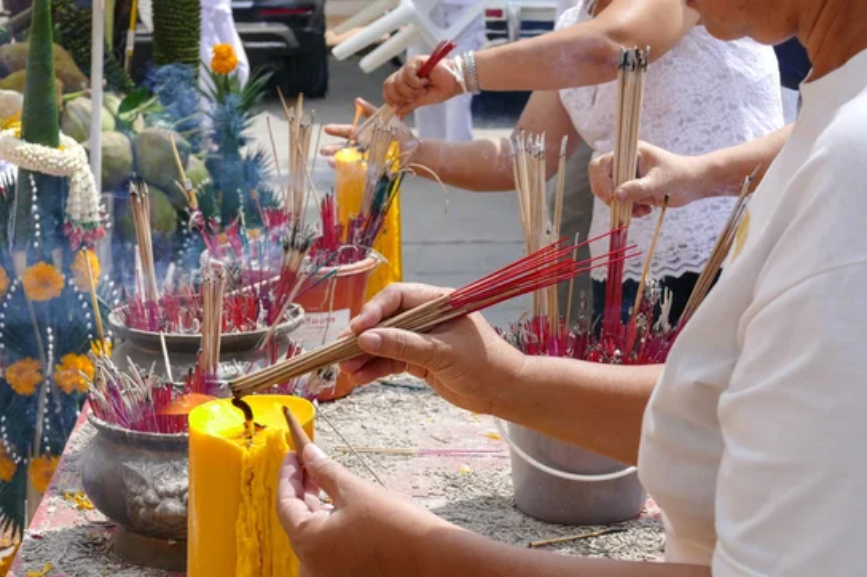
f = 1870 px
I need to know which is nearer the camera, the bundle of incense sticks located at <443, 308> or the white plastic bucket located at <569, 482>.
The bundle of incense sticks

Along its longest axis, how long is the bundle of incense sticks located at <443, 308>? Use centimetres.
34.5 cm

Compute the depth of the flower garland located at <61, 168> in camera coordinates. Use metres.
2.254 m

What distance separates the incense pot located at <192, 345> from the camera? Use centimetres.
188.0 cm

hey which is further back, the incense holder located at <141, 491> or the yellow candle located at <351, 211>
The yellow candle

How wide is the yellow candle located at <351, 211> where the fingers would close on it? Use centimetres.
7.4 cm

